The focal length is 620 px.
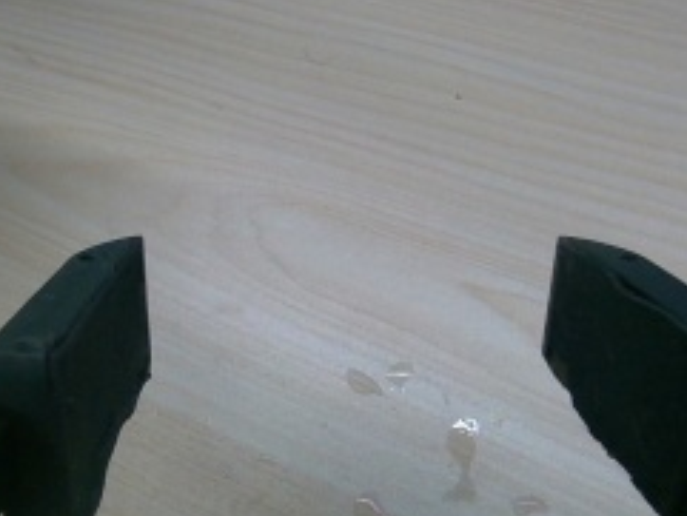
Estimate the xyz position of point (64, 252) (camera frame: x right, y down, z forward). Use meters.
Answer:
(-0.087, -0.002, 0.186)

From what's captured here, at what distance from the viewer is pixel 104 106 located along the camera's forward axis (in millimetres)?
227

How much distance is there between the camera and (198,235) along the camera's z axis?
19.3 centimetres

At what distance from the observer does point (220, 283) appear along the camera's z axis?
0.598 feet

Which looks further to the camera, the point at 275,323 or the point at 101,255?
the point at 275,323

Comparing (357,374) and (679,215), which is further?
(679,215)

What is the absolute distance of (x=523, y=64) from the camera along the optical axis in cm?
25.4

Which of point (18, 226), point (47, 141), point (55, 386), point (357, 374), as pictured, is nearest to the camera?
point (55, 386)

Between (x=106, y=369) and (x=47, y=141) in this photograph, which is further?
(x=47, y=141)

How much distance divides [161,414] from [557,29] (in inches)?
8.89

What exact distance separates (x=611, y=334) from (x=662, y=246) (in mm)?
132

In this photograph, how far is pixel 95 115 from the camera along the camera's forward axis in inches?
8.80

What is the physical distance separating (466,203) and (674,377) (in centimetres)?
13.5

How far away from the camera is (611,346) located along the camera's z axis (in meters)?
0.086

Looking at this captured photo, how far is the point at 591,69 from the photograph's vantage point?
0.253m

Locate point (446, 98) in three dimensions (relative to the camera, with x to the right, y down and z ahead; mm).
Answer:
(39, -61, 239)

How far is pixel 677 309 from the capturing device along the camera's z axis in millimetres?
77

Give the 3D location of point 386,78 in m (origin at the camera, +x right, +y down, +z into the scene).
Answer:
(0.017, -0.071, 0.244)

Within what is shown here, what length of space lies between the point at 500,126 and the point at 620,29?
89 mm

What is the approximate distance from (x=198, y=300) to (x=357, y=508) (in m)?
0.072

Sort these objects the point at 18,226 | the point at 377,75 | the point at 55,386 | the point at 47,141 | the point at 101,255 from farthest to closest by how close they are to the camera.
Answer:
the point at 377,75 → the point at 47,141 → the point at 18,226 → the point at 101,255 → the point at 55,386

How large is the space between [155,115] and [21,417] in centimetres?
17.9

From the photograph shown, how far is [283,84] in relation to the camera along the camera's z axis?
239 mm
